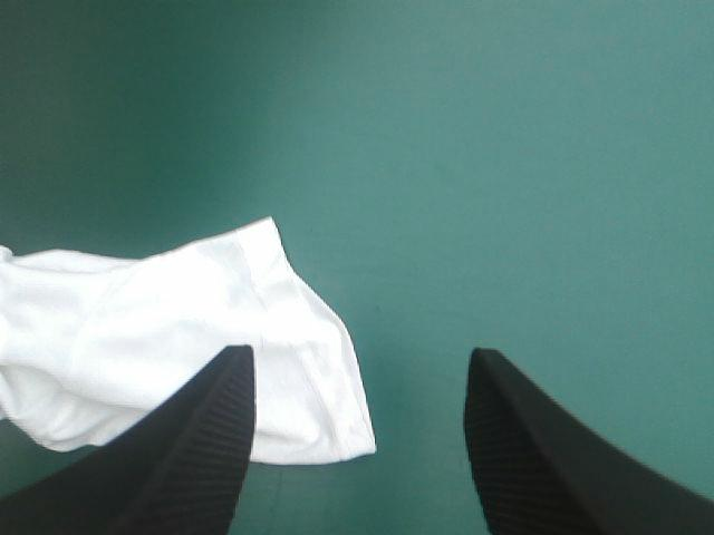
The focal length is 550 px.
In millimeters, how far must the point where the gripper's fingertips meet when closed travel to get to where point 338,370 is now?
210

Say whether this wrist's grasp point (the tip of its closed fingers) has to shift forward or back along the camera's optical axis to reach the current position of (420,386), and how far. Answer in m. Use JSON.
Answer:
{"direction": "forward", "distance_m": 0.210}

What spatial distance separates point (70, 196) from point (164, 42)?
0.404 ft

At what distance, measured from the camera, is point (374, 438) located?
0.326 m

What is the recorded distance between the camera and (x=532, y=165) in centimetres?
36.1

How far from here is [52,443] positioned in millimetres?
323

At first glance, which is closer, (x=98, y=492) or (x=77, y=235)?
(x=98, y=492)

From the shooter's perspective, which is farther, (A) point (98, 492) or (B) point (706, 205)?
(B) point (706, 205)

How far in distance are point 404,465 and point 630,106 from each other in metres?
0.272

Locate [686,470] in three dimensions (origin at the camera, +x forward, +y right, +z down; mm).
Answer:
(317, 189, 132)

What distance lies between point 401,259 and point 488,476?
0.245 meters

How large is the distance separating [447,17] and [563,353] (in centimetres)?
23.9

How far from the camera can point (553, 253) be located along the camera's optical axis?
1.140 feet

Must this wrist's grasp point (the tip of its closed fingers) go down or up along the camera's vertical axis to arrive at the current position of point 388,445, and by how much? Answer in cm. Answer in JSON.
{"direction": "down", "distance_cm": 8.8}

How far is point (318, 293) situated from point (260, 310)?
0.132 feet

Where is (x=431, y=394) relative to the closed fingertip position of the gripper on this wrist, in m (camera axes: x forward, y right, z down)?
(0.209, 0.044, 0.060)

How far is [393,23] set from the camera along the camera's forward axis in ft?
1.267

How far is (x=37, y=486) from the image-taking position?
68 mm

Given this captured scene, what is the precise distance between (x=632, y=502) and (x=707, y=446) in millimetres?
317

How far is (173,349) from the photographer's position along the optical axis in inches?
12.52

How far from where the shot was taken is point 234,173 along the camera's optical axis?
1.192 ft

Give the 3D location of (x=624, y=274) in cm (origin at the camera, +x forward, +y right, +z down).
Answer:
(34.3, 16.6, 2.1)

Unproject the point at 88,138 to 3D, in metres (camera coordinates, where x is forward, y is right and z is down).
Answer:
(0.370, -0.178, -0.068)

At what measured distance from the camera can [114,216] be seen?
1.174 feet
